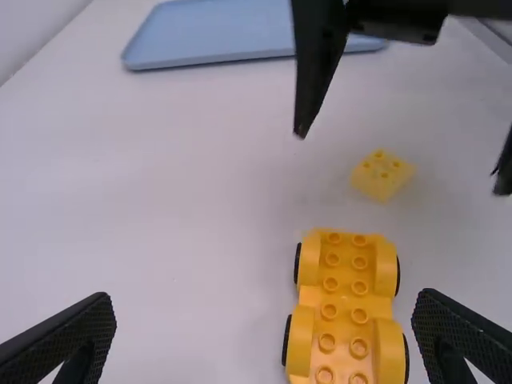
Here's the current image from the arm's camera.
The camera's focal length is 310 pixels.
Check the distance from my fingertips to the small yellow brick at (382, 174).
Around 0.178m, I'd say.
